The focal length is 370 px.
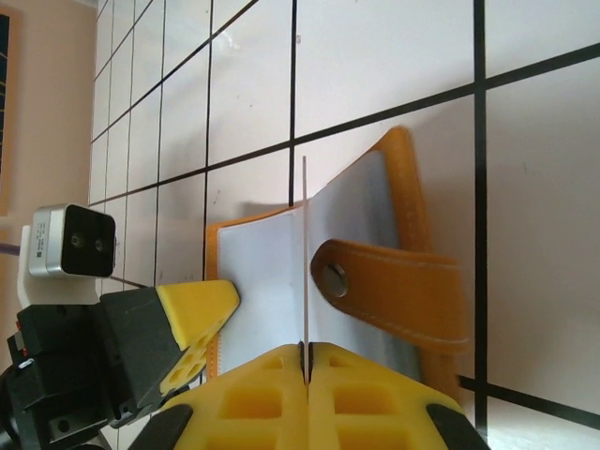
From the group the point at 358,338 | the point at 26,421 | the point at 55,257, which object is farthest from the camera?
the point at 55,257

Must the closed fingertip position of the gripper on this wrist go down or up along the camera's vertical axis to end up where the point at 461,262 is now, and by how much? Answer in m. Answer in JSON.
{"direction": "up", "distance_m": 0.023}

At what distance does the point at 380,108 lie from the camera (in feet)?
0.512

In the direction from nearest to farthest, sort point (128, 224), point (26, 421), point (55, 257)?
1. point (26, 421)
2. point (55, 257)
3. point (128, 224)

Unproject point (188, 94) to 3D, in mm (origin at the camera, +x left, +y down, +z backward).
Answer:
(92, -112, -305)

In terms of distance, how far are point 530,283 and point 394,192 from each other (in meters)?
0.049

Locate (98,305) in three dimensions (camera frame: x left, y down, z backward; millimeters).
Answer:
(105, 40, -193)

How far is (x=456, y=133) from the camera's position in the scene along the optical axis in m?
0.130

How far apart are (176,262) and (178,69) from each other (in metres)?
0.169

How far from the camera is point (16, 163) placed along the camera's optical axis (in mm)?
585

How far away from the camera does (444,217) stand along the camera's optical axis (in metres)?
0.132

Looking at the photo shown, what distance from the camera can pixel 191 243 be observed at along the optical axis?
28.9cm

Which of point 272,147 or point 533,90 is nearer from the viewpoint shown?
point 533,90

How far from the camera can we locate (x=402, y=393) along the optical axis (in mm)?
66

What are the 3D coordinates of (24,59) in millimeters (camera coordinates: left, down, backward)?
(447, -276, -597)

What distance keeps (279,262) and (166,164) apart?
201mm

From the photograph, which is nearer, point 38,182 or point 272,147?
point 272,147

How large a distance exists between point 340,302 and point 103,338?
0.465ft

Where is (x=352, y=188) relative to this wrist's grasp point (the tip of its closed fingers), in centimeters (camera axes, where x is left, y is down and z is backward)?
(-1.7, -4.9, -4.0)

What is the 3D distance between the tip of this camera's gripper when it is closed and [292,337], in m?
0.090

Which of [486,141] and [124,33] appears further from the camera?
[124,33]

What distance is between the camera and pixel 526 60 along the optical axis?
0.114 metres

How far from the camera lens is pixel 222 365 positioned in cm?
21.0

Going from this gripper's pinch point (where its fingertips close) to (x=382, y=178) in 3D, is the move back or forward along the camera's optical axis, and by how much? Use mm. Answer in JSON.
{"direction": "forward", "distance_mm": 23}

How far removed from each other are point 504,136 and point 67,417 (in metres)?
0.209

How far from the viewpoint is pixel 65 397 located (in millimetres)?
165

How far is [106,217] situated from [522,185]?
9.13 inches
